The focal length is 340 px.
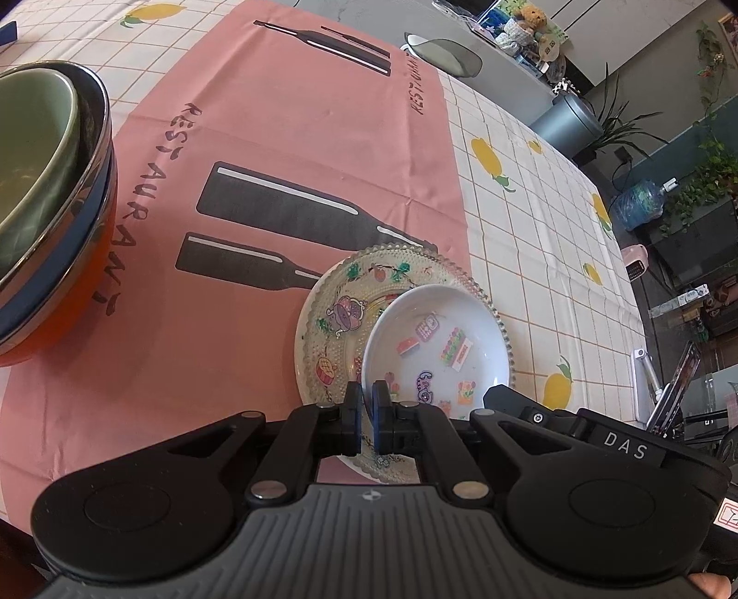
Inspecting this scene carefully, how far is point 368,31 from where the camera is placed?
1021mm

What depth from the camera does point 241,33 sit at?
25.0 centimetres

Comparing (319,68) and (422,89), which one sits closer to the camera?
(319,68)

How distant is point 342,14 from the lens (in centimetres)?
95.2

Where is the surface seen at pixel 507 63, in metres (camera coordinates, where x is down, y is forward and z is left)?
(-1.022, 1.087, -0.572)

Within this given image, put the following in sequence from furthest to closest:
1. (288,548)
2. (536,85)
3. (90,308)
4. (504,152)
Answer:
(536,85) > (504,152) > (90,308) > (288,548)

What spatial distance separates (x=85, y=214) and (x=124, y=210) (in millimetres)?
96

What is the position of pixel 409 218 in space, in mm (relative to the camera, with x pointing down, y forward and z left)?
(-68, 253, -29)

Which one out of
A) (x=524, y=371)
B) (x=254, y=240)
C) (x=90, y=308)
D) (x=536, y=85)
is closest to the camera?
(x=90, y=308)

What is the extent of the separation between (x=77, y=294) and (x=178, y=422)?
0.08 m

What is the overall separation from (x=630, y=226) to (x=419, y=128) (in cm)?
237.8

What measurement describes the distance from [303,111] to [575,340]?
1.110ft

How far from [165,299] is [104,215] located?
6.7 cm

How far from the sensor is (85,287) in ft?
0.32

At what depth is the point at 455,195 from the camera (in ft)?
0.96

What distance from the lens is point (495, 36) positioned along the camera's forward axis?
43.58 inches

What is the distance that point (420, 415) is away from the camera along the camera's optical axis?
0.10 m

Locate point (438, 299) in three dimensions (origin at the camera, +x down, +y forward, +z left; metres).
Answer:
(-0.005, 0.178, -0.036)

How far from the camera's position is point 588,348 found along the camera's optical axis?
324mm

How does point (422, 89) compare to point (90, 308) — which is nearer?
point (90, 308)

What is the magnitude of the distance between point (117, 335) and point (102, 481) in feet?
0.36

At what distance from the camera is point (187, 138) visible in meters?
0.19

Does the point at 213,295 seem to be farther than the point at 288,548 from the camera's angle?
Yes
